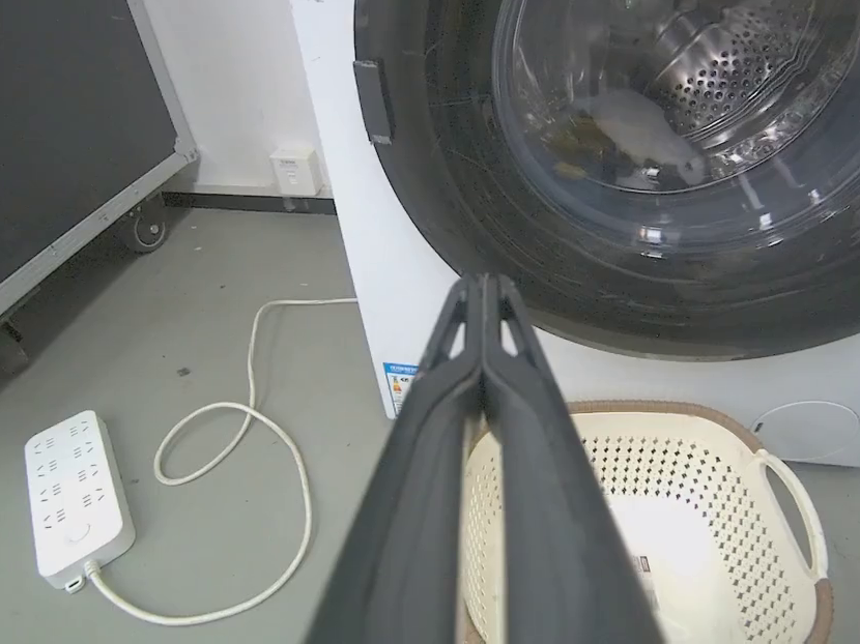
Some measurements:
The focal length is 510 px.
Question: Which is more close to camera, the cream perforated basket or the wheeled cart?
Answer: cream perforated basket

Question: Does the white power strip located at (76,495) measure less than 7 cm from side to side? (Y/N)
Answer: N.

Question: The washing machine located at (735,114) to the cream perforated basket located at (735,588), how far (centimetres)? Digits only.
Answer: 45.9

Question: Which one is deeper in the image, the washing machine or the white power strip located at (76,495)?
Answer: white power strip

